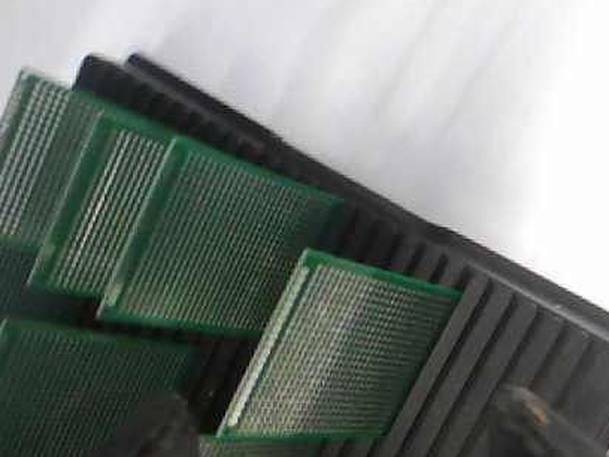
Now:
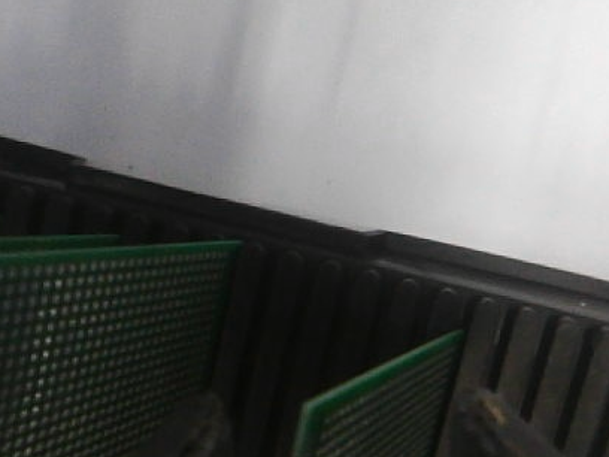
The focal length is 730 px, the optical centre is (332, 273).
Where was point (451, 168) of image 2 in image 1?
[507, 197]
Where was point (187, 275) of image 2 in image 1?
[302, 205]
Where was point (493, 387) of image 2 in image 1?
[468, 333]
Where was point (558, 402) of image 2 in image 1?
[507, 355]
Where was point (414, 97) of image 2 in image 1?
[495, 145]
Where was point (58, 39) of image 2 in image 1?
[290, 61]
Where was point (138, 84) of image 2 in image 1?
[326, 98]
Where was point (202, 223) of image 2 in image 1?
[327, 185]
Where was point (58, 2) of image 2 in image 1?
[297, 39]
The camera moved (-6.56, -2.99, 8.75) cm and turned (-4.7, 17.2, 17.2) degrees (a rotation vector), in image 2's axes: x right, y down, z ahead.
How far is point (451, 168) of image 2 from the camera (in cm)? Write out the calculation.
Same point in image 1: (507, 197)
Lens distortion: small
With the camera's turn undone = (507, 197) rotated by (4.7, -17.2, -17.2) degrees = (250, 123)
Shift in x = 250 - 451 = -201 px
Pixels from centre = 250 - 332 = -82 px
Depth = (focal length * move right - pixels from centre * move ahead) / shift = (730 * (-6.56) - (-82) * 8.75) / (-201) = (-4788.8 - (-717.5)) / (-201) = -4071.3 / (-201) = 20.3 cm
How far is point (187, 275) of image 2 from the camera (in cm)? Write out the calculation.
Same point in image 1: (302, 205)
Lens distortion: small
With the camera's turn undone = (302, 205) rotated by (4.7, -17.2, -17.2) degrees = (44, 185)
Shift in x = 44 - 187 = -143 px
Pixels from centre = 44 - 332 = -288 px
Depth = (focal length * move right - pixels from centre * move ahead) / shift = (730 * (-6.56) - (-288) * 8.75) / (-143) = (-4788.8 - (-2520)) / (-143) = -2268.8 / (-143) = 15.9 cm
